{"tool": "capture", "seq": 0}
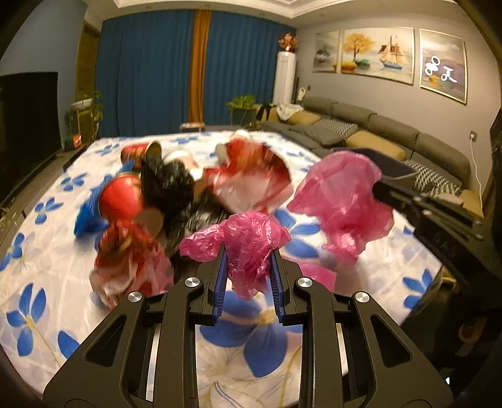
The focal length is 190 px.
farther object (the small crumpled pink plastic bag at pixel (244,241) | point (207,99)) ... point (207,99)
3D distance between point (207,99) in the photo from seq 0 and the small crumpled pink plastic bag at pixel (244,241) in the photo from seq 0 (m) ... 3.43
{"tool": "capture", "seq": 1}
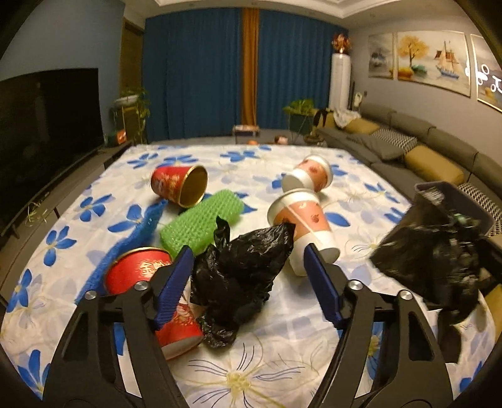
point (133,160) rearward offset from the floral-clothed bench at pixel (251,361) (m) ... 0.37
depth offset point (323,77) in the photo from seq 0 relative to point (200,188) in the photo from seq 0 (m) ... 2.21
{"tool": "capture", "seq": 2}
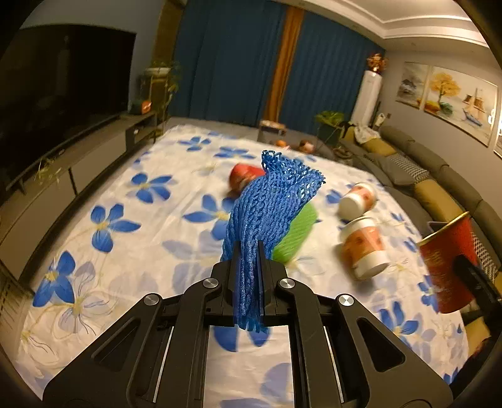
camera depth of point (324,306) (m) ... 0.07
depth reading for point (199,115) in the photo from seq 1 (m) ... 2.92
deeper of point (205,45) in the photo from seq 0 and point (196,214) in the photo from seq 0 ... point (205,45) in the photo from seq 0
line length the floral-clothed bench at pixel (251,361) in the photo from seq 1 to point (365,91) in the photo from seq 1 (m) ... 3.52
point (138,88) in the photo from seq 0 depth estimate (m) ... 2.38
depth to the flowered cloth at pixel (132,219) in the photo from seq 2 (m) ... 0.25
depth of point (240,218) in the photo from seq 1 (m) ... 0.28
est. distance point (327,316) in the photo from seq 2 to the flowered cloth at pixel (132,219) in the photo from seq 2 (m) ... 0.28
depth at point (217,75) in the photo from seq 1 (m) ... 2.60
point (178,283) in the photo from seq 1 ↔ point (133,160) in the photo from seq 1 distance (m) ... 0.53
